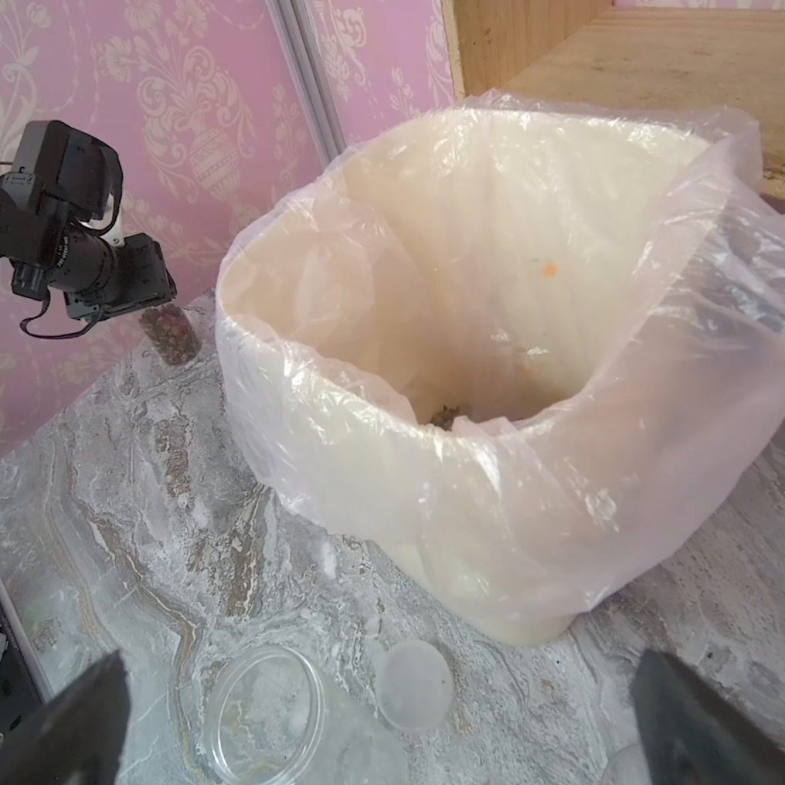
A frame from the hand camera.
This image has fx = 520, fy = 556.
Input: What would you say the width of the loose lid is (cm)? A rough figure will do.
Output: 6
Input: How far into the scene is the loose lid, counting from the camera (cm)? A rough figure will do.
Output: 37
